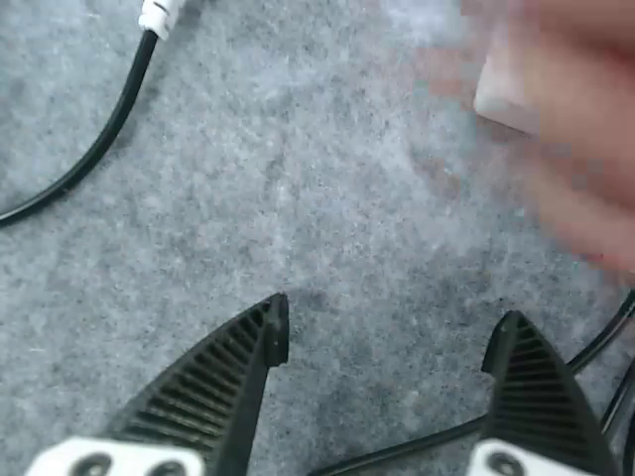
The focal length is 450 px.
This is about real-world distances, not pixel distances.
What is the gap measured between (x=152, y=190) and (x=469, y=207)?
0.098 meters

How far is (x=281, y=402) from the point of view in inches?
5.17

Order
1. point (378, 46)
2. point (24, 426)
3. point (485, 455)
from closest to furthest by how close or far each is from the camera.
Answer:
point (485, 455)
point (24, 426)
point (378, 46)

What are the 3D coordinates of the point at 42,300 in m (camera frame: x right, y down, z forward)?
(-0.078, 0.017, 0.123)

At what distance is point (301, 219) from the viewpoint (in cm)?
13.6

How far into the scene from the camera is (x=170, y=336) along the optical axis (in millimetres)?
127

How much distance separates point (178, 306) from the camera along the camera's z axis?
0.422 feet

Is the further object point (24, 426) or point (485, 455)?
point (24, 426)

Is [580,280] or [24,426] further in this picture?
[580,280]

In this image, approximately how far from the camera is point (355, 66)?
0.143 metres

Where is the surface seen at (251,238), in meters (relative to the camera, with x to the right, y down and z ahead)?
(-0.022, 0.000, 0.133)

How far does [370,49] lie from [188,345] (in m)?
0.107

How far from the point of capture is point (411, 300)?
0.140 m

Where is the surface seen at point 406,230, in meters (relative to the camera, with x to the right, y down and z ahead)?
(0.025, -0.003, 0.141)

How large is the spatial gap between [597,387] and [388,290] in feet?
0.257

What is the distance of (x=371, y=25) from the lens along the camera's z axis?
14.5 cm

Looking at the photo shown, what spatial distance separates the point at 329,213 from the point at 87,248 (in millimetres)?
70

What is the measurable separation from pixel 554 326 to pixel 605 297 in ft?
0.072

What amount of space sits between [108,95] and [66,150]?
0.020 m

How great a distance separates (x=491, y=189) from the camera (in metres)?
0.147

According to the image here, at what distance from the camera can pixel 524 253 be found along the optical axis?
14.7 centimetres

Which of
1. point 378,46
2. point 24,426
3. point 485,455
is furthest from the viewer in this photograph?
point 378,46
